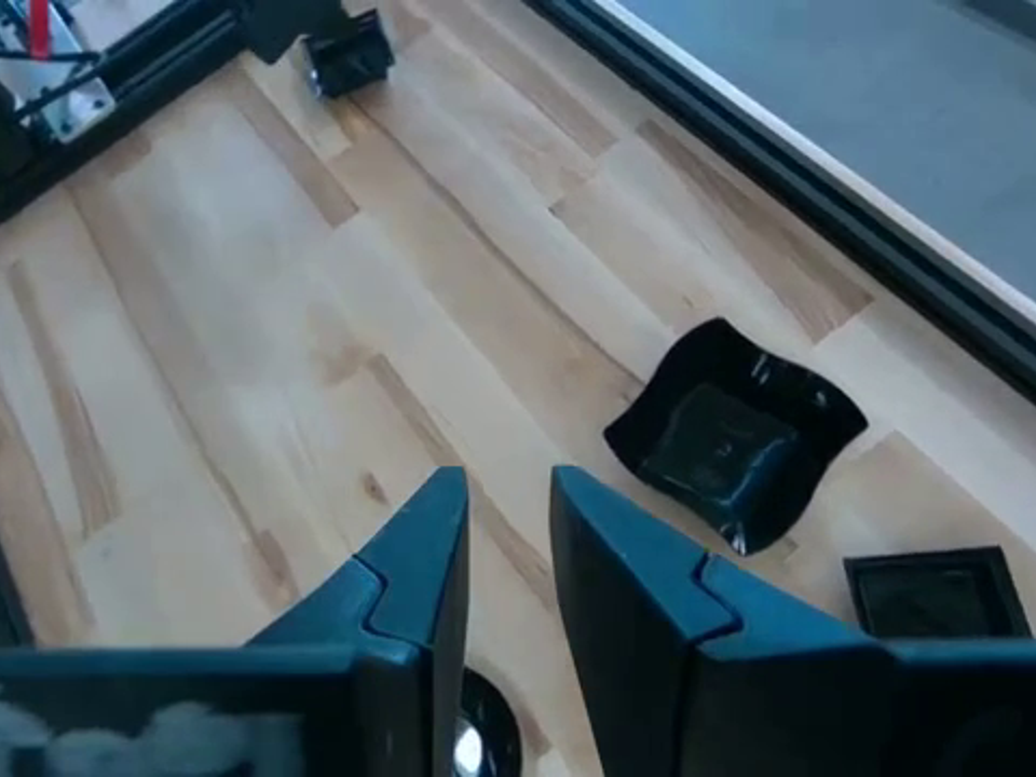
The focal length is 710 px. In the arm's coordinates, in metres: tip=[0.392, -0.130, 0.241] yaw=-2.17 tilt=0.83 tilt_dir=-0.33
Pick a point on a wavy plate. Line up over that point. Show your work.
Wavy plate: pixel (734, 450)
Going straight down, the gripper lands at: (631, 641)
Offset right in the image ~ 0.058 m
Offset up in the image ~ 0.087 m
Image right, in the arm's axes = (cos(yaw), sin(yaw)) = (cos(-2.17), sin(-2.17)) = (-0.564, -0.826)
Image up, in the arm's axes = (-sin(yaw), cos(yaw)) = (0.826, -0.564)
Move = offset right * image right + offset up * image up = 0.058 * (-0.564, -0.826) + 0.087 * (0.826, -0.564) = (0.039, -0.097) m
New position = tip + move = (0.392, -0.130) + (0.039, -0.097) = (0.431, -0.227) m
Length of the move = sqrt(0.039**2 + (-0.097)**2) = 0.105 m
Already lined up (within 0.02 m)? 0.105 >= 0.02, so no
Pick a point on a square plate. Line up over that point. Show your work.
Square plate: pixel (929, 588)
Going straight down, the gripper lands at: (631, 641)
Offset right in the image ~ 0.127 m
Offset up in the image ~ 0.018 m
Image right, in the arm's axes = (cos(yaw), sin(yaw)) = (cos(-2.17), sin(-2.17)) = (-0.564, -0.826)
Image up, in the arm's axes = (-sin(yaw), cos(yaw)) = (0.826, -0.564)
Move = offset right * image right + offset up * image up = 0.127 * (-0.564, -0.826) + 0.018 * (0.826, -0.564) = (-0.057, -0.115) m
New position = tip + move = (0.392, -0.130) + (-0.057, -0.115) = (0.335, -0.245) m
Length of the move = sqrt((-0.057)**2 + (-0.115)**2) = 0.128 m
Already lined up (within 0.02 m)? 0.128 >= 0.02, so no
